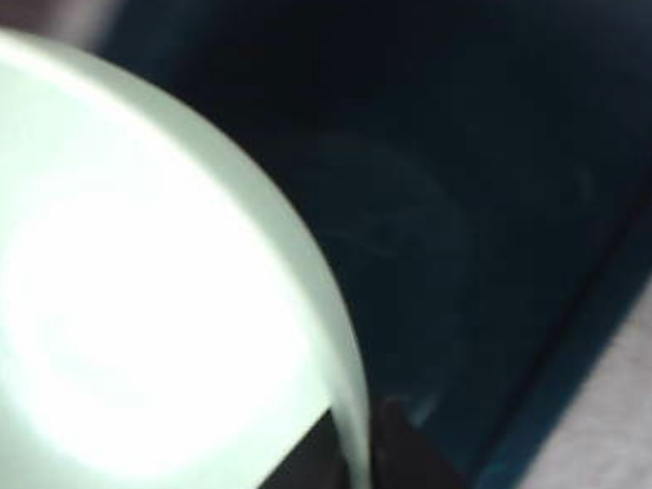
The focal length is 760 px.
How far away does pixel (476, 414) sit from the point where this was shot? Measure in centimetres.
about 19cm
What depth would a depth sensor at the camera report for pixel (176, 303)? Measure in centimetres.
about 16cm
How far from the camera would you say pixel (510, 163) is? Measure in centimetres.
about 19cm
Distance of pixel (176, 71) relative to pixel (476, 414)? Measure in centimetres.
about 12cm
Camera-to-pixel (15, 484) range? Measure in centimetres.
about 17cm
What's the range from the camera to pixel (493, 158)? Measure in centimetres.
about 19cm
